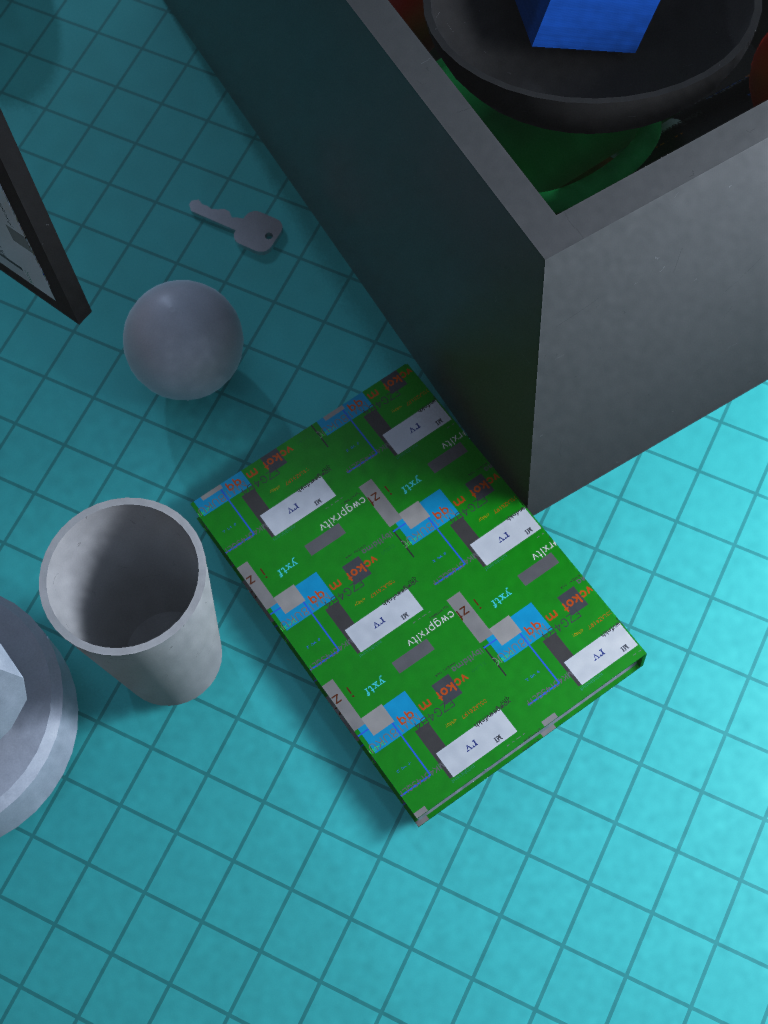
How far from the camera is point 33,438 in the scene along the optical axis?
2.426 ft

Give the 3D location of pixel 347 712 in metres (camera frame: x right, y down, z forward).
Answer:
(-0.016, 0.086, 0.657)

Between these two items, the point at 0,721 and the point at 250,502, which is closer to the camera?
the point at 0,721

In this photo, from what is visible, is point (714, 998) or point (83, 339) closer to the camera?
point (714, 998)

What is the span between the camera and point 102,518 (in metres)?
0.614

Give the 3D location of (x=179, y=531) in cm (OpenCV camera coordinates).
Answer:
(-8.2, 0.8, 61.2)

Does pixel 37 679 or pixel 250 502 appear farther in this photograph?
pixel 250 502

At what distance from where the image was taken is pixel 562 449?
65.8cm

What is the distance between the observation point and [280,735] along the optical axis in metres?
0.674

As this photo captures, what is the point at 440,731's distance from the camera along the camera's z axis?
0.652m

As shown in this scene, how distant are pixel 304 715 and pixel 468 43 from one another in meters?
0.296

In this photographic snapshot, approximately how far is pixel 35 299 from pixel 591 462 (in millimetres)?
294

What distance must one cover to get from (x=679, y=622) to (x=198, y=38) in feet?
1.317

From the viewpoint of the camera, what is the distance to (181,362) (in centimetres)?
69.8

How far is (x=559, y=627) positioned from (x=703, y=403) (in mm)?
130

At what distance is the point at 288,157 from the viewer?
2.513ft

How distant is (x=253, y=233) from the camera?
2.544ft
